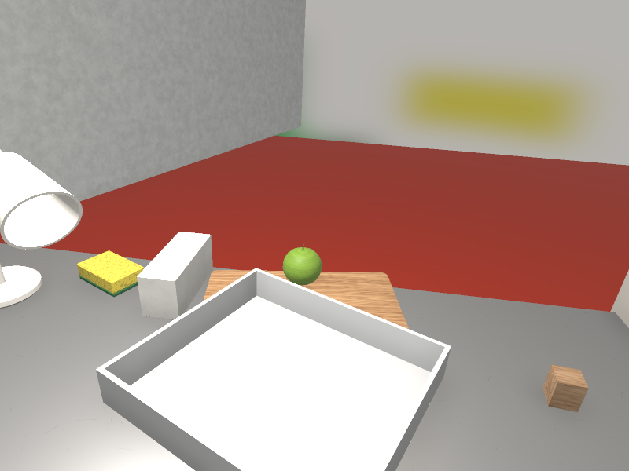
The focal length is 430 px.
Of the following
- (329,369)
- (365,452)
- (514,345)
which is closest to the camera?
(365,452)

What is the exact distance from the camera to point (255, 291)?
0.704 m

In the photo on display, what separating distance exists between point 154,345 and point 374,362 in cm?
28.7

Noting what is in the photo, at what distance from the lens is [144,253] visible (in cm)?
243.1

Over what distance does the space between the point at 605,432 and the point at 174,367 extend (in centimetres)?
52.7

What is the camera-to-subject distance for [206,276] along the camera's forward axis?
750mm

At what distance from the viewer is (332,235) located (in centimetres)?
276.6

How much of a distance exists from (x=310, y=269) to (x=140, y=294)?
0.266 meters

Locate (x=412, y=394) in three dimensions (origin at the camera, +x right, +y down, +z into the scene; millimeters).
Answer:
(122, 198, 537)

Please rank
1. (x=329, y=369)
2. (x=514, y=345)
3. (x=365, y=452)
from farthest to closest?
1. (x=514, y=345)
2. (x=329, y=369)
3. (x=365, y=452)

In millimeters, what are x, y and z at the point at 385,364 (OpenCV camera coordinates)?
(96, 174, 581)

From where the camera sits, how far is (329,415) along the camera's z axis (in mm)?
501

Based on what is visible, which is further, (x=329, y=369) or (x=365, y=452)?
(x=329, y=369)

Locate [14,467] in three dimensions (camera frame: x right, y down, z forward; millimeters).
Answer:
(-298, 231, 429)

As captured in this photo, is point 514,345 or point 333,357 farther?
point 514,345

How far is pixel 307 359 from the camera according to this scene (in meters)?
0.583

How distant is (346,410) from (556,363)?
0.319 metres

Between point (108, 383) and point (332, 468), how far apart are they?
0.855 feet

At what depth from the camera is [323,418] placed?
1.632 feet

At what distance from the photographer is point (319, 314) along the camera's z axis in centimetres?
64.7

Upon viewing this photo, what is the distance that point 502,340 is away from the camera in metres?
0.647

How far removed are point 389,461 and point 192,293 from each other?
409mm

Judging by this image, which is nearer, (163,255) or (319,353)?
(319,353)
